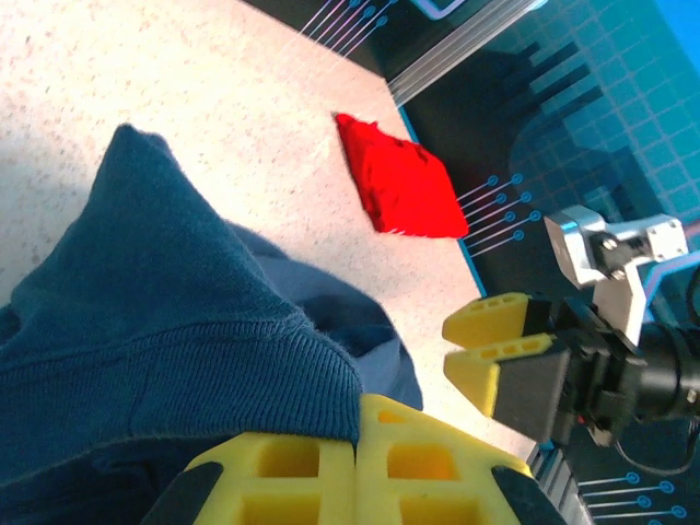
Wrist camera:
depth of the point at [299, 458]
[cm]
roughly 7.1 cm
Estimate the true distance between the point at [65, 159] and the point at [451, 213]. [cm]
roughly 56.0 cm
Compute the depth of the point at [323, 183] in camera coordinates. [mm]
roughly 510 mm
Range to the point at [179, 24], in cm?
roughly 42.9 cm
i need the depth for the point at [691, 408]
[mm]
roughly 246 mm
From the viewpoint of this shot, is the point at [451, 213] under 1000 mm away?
yep
